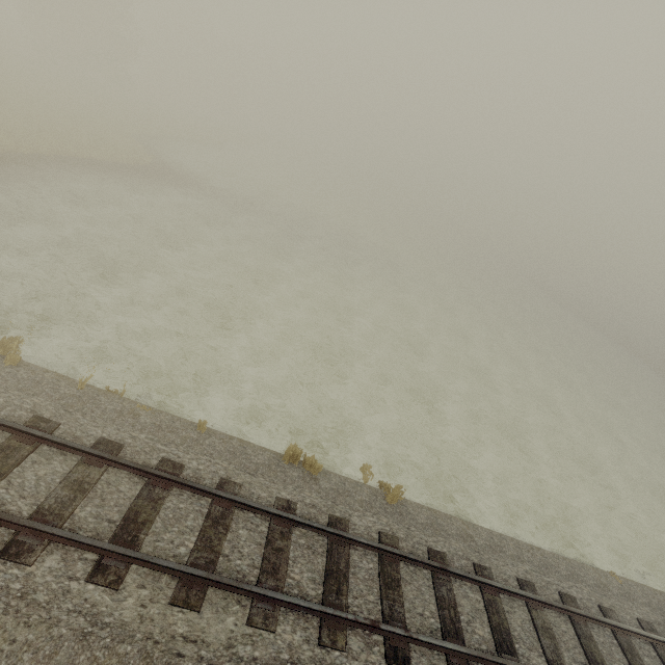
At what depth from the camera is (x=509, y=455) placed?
16188 millimetres

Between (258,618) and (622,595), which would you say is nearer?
(258,618)

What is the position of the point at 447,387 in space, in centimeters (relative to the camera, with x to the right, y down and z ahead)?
(660, 314, 1912)

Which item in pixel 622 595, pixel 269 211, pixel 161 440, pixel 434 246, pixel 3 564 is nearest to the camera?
pixel 3 564

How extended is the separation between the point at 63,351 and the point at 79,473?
5.30 metres

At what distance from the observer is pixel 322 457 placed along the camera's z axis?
37.2 ft

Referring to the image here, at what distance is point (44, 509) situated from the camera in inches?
237

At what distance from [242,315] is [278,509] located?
10.1 metres

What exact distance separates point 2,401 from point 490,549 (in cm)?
1305

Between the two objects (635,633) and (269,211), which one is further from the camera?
(269,211)

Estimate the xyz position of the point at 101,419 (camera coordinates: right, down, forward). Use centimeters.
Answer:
(-555, 208, 798)

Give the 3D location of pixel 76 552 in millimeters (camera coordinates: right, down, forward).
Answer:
(-4459, 3826, 5789)

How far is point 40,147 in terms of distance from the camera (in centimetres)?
1969

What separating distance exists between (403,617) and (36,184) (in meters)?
23.7

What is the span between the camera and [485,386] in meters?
21.4

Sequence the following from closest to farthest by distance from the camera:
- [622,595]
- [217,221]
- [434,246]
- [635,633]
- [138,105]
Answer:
1. [635,633]
2. [622,595]
3. [217,221]
4. [138,105]
5. [434,246]

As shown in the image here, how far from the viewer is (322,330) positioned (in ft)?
59.9

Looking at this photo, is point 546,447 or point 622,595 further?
point 546,447

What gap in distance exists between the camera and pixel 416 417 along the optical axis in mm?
15484

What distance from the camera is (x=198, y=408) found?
10.8 metres
